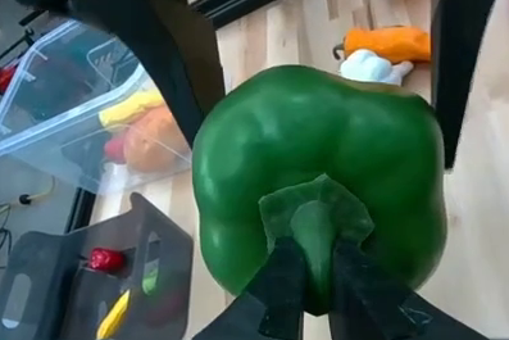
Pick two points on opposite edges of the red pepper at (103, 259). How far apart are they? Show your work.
Real size ~ 3.7 cm
Edge pixels: (90, 257), (124, 264)
Size in the image = sqrt((124 - 90)**2 + (264 - 257)**2) = 35 px
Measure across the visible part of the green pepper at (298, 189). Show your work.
Real size ~ 7.0 cm
Edge pixels: (195, 194), (442, 184)
Size in the image = sqrt((442 - 195)**2 + (194 - 184)**2) = 247 px
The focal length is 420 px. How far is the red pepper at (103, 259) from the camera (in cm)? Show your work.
Depth = focal length * real size / size in the image = 420 * 3.7 / 35 = 44.4 cm
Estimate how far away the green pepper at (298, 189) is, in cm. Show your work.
Depth = focal length * real size / size in the image = 420 * 7.0 / 247 = 11.9 cm
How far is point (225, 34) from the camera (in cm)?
60.7
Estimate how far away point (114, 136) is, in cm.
43.3
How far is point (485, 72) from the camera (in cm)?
36.3
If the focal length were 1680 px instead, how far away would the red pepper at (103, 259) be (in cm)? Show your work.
Depth = focal length * real size / size in the image = 1680 * 3.7 / 35 = 177.6 cm
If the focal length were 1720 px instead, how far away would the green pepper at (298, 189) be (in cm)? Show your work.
Depth = focal length * real size / size in the image = 1720 * 7.0 / 247 = 48.7 cm
